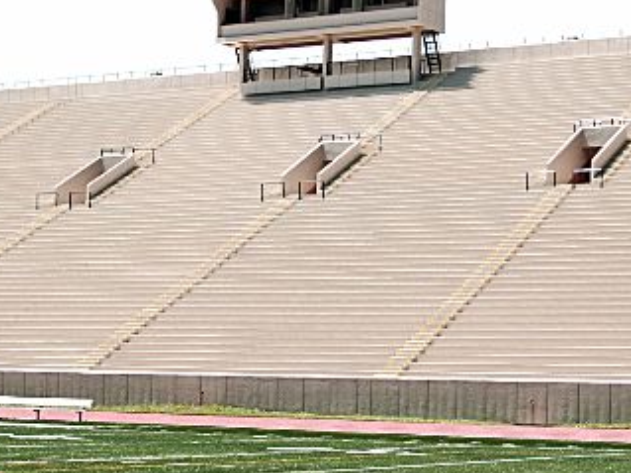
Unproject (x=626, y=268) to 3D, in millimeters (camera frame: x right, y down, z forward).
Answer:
(6386, 653, 31607)

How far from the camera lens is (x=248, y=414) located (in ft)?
91.2

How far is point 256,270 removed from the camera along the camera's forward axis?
117 ft

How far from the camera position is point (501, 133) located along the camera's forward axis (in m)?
41.0

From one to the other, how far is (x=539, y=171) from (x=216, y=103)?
14.8 metres

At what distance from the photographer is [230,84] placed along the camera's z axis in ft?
169

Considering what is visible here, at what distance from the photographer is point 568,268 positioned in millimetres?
32252

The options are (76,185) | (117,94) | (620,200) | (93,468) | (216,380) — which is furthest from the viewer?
(117,94)

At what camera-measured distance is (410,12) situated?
4629 centimetres

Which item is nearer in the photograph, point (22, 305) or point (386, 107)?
point (22, 305)

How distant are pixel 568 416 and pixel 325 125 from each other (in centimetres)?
2045

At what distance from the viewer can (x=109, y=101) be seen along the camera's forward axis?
170 ft

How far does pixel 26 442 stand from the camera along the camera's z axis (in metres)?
20.2

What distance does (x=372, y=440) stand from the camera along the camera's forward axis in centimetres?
2194

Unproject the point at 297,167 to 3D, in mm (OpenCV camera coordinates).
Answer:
(-471, -1825, 40874)

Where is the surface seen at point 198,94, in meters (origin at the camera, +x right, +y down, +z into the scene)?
(-3.84, -4.68, 51.01)

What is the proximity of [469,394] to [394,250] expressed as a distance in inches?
349

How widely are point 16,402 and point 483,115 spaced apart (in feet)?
66.4

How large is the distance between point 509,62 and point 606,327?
19142 mm

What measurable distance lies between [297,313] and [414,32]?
16.7 m

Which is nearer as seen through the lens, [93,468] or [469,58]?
[93,468]

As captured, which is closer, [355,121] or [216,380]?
[216,380]

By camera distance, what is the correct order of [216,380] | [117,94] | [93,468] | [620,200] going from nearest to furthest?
1. [93,468]
2. [216,380]
3. [620,200]
4. [117,94]
